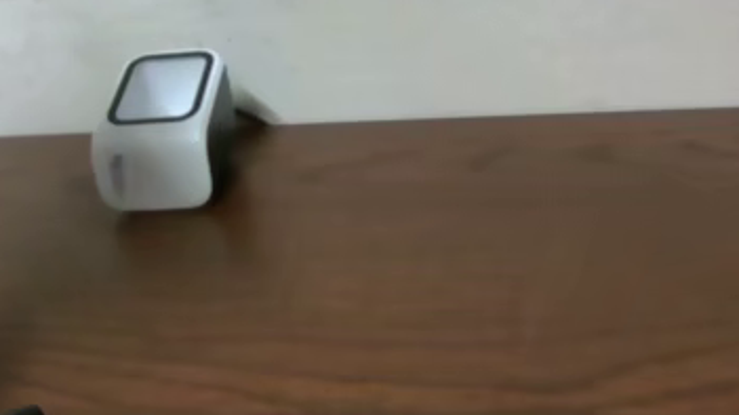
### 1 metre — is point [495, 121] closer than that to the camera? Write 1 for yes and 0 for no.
1

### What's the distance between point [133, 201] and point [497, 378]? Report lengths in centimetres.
About 30.7 centimetres.

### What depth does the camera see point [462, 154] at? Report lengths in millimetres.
About 550 millimetres.

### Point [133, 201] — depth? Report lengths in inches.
About 20.0 inches.

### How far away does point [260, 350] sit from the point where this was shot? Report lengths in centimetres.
About 37.2 centimetres.

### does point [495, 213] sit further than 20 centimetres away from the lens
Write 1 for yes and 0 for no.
1

